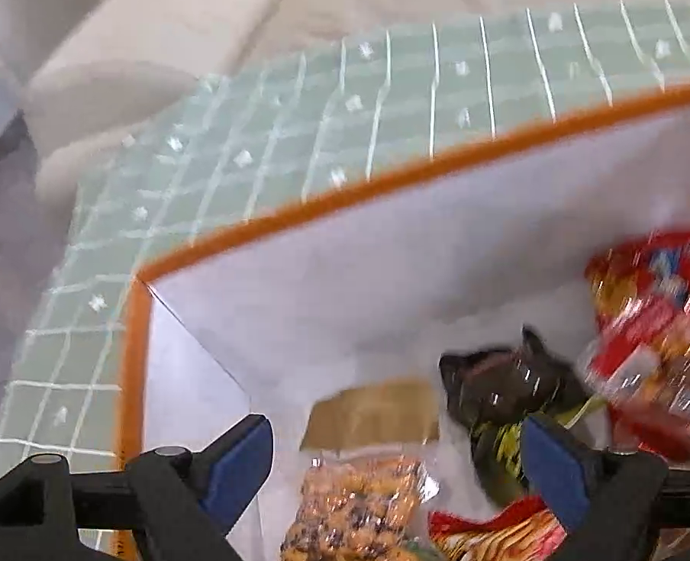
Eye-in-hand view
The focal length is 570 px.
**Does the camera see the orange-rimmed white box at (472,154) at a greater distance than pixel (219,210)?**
no

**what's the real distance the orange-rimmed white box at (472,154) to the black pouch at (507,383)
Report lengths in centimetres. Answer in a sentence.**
The estimated distance from the black pouch at (507,383) to the orange-rimmed white box at (472,154) is 10.2 cm.

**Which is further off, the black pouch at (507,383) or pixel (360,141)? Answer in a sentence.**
Depth comparison of the black pouch at (507,383) and pixel (360,141): the farther is pixel (360,141).

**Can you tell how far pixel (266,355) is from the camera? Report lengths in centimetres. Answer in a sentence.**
The camera is separated from pixel (266,355) by 30.2 cm.

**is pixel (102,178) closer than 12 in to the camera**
no

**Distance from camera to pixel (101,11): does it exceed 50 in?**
no

